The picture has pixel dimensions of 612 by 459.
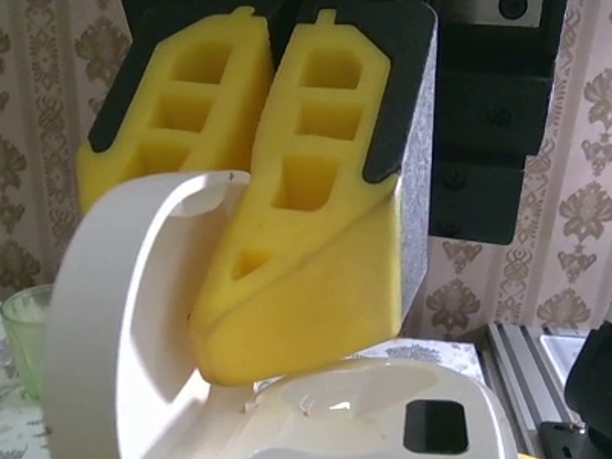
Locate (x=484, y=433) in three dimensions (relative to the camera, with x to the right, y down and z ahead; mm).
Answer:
(23, 26, 73)

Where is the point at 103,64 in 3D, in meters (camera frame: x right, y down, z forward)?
(-0.224, -0.182, 0.694)

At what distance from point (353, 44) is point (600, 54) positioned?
2.057 ft

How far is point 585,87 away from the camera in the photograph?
2.101ft

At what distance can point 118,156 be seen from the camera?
0.10 m

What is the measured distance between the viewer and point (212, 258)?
3.46 inches

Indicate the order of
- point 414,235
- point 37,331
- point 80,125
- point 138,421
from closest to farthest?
point 138,421 → point 414,235 → point 37,331 → point 80,125

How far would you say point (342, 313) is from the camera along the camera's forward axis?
92 millimetres

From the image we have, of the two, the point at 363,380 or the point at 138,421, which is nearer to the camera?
the point at 138,421

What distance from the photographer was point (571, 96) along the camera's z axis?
0.65m

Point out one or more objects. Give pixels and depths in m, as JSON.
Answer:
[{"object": "lid", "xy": [125, 345], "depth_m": 0.063}]

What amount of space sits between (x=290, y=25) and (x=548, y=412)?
54.7cm

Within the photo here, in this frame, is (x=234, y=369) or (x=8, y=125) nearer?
(x=234, y=369)

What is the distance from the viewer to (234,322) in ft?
0.27

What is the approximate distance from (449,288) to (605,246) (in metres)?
0.19

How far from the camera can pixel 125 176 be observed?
0.329ft

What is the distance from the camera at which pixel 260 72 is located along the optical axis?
11.0 centimetres

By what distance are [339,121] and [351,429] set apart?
4.9cm
